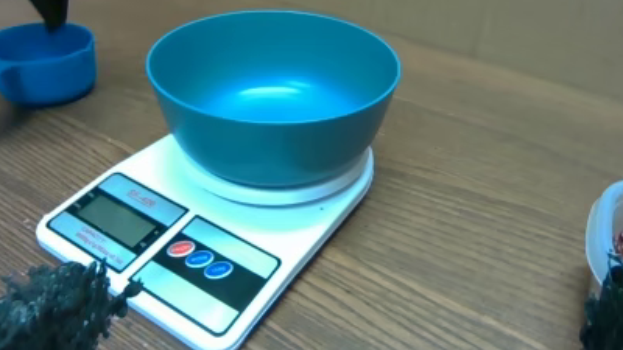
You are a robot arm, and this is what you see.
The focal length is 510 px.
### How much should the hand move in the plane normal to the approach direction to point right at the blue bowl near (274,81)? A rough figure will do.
7 centimetres left / 9 centimetres down

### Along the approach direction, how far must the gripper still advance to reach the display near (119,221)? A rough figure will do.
about 18 centimetres

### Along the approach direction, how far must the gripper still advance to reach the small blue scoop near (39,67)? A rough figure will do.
about 32 centimetres

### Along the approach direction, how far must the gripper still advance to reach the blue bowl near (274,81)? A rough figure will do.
about 32 centimetres

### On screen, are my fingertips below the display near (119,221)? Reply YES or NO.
YES

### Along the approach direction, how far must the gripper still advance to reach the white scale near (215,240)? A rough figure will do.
about 17 centimetres

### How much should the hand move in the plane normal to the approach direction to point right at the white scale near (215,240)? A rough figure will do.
9 centimetres left / 13 centimetres down

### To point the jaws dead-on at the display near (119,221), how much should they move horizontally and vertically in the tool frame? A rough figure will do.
15 centimetres left / 12 centimetres down

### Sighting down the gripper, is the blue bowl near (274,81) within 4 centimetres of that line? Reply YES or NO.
NO

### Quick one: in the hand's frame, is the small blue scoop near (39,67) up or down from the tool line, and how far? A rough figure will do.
7 centimetres down

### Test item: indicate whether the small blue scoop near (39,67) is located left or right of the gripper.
left

